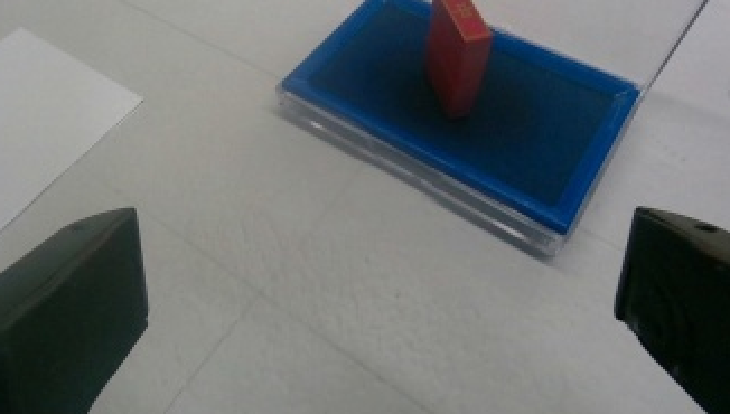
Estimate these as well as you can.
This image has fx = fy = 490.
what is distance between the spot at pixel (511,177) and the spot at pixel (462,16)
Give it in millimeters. The distance from the spot at pixel (511,177) to the spot at pixel (462,16) is 64 millimeters.
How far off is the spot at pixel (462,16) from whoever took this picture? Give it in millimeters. The camera's distance to the spot at pixel (462,16) comes out to 176 millimeters.
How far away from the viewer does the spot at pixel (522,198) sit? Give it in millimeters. Relative to the camera, the spot at pixel (522,198) sits at a depth of 187 millimeters.
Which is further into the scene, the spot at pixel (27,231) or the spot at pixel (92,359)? Comparing how far the spot at pixel (27,231) and the spot at pixel (92,359) are from the camera, the farther is the spot at pixel (27,231).
